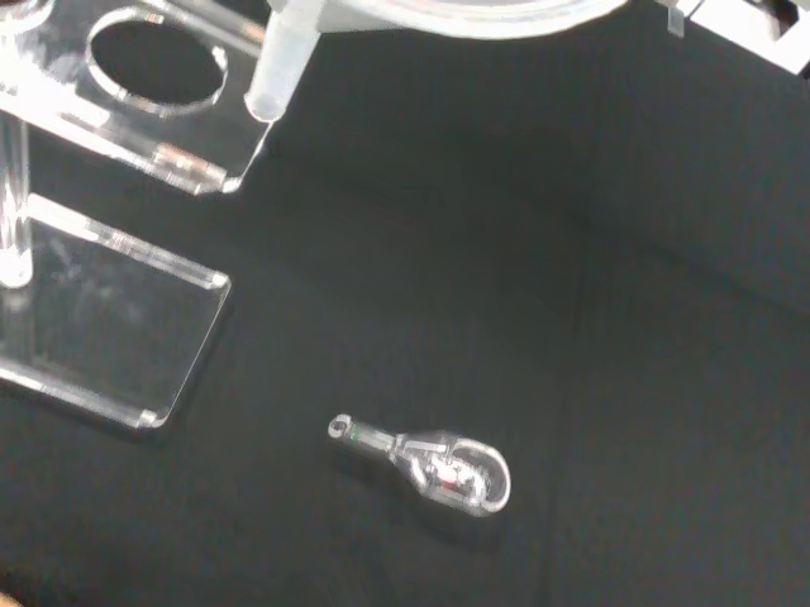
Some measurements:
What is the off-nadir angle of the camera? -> 37 degrees
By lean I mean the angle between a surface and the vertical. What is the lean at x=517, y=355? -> 90 degrees
